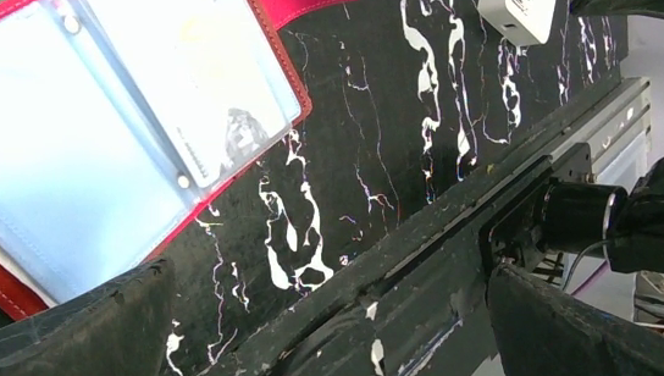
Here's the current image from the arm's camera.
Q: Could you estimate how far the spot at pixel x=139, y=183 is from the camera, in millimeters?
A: 208
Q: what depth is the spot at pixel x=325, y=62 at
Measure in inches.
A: 11.1
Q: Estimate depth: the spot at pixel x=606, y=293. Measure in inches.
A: 24.1
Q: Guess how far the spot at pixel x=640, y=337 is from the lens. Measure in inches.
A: 3.5
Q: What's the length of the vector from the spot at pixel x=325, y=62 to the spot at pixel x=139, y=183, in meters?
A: 0.121
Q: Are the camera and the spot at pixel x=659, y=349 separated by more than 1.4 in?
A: yes
